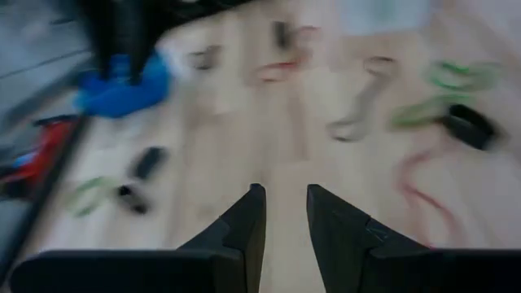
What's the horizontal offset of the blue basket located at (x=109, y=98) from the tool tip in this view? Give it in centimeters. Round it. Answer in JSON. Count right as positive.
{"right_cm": -27}
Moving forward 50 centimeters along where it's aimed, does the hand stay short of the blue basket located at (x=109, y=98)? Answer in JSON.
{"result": false}
